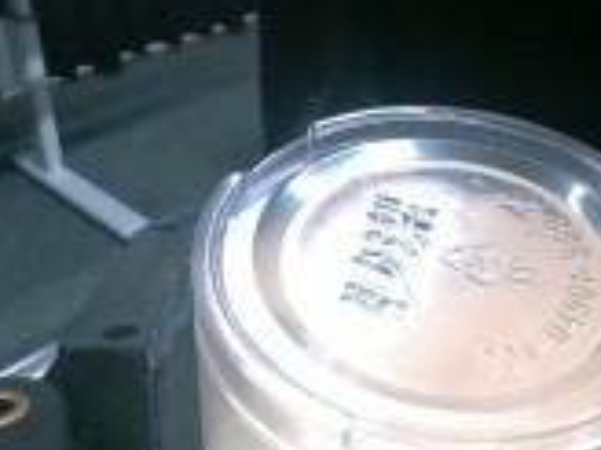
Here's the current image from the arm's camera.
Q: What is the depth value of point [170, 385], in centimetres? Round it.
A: Depth: 8 centimetres.
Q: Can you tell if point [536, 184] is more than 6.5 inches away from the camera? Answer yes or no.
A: No
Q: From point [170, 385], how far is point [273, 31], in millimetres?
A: Looks like 1617 millimetres.
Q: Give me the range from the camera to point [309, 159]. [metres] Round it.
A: Looks like 0.10 metres.
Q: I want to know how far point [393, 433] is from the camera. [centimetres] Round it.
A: Depth: 7 centimetres.
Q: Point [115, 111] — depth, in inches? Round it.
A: The camera is 88 inches from point [115, 111].
